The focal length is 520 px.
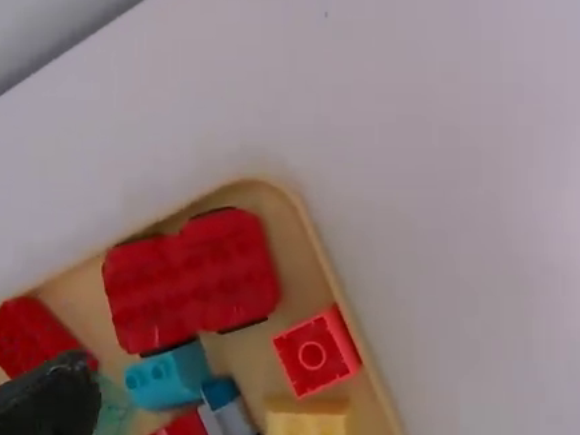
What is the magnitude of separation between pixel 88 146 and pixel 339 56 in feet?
0.545

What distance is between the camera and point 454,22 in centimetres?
24.7

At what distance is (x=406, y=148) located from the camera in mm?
257

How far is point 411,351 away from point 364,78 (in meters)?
0.141

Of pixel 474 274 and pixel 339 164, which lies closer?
pixel 474 274

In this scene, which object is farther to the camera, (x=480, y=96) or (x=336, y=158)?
(x=336, y=158)

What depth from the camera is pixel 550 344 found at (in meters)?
0.233

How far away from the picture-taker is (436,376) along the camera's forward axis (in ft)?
0.828

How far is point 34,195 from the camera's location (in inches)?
13.68

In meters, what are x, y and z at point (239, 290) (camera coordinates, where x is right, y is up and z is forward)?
(-0.024, -0.036, 0.262)

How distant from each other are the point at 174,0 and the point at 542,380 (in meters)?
0.285

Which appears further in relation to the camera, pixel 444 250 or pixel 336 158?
pixel 336 158

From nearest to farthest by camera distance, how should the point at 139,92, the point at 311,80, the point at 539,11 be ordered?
the point at 539,11, the point at 311,80, the point at 139,92

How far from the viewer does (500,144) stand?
0.239m

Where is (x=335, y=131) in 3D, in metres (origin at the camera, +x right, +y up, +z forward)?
(0.024, 0.045, 0.271)

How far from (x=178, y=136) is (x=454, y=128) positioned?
15.6cm

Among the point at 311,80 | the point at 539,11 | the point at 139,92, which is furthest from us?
the point at 139,92

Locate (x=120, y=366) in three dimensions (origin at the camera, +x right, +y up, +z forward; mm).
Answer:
(-98, -87, 319)

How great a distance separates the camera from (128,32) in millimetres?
320

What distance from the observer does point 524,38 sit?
0.234 metres

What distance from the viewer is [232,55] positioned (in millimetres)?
293

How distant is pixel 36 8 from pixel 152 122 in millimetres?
101

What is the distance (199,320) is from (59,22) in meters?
0.214
